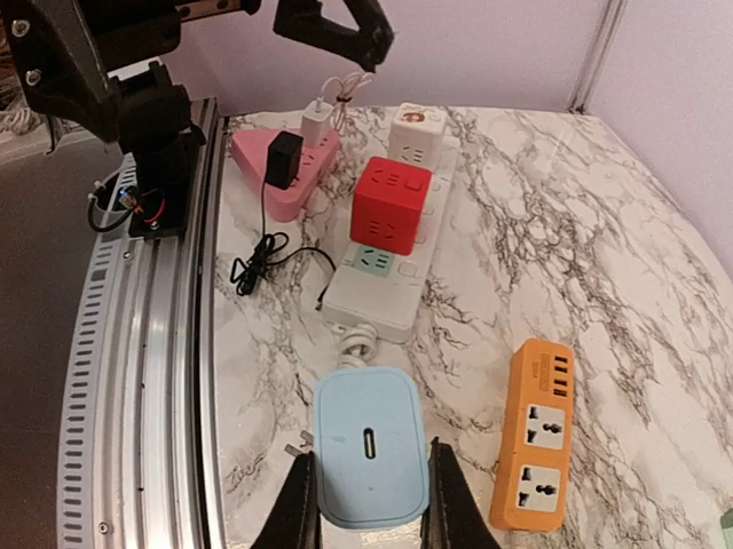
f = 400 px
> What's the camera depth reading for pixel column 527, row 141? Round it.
56cm
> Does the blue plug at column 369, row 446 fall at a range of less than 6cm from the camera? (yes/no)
No
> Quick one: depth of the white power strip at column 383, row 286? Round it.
34cm
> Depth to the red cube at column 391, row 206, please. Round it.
32cm
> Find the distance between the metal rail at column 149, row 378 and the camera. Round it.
30cm
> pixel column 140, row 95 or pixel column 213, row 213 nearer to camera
Pixel column 140, row 95
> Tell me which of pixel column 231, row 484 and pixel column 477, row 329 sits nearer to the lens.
Pixel column 231, row 484
